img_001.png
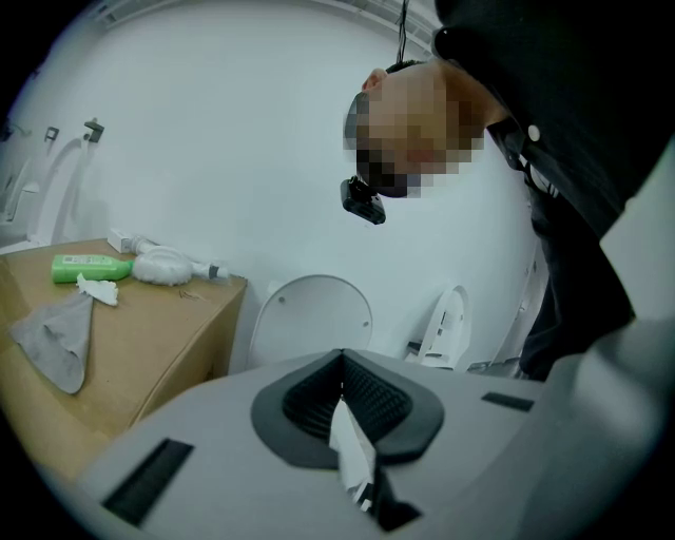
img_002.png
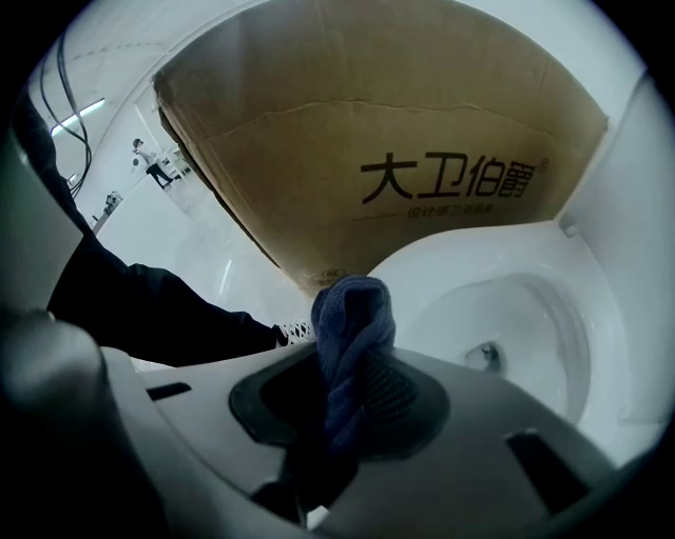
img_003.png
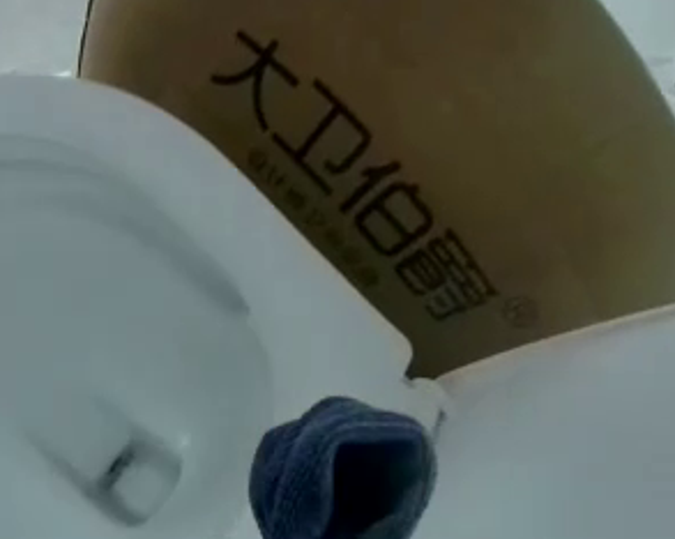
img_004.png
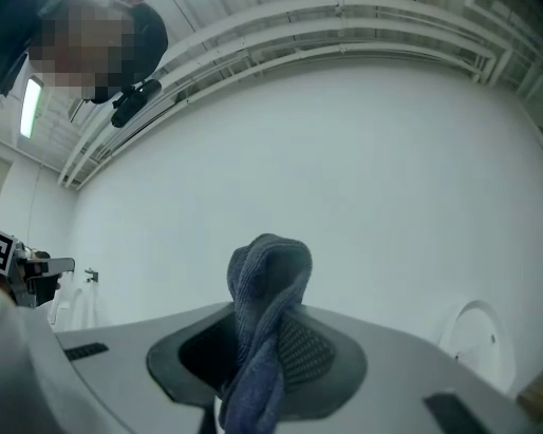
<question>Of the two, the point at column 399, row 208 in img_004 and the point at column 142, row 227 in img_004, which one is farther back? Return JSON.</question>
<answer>{"value": "point at column 142, row 227 in img_004"}</answer>
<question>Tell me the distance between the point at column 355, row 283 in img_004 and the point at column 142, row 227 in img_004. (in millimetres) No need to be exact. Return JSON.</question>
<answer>{"value_mm": 1212}</answer>
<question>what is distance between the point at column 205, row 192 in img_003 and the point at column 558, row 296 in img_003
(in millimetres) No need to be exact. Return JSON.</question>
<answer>{"value_mm": 313}</answer>
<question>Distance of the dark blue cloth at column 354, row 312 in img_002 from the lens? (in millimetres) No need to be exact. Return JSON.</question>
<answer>{"value_mm": 100}</answer>
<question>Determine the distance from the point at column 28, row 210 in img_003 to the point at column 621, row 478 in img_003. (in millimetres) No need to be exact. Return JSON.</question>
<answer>{"value_mm": 451}</answer>
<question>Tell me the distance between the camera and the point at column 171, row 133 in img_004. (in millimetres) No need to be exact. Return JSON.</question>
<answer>{"value_mm": 1125}</answer>
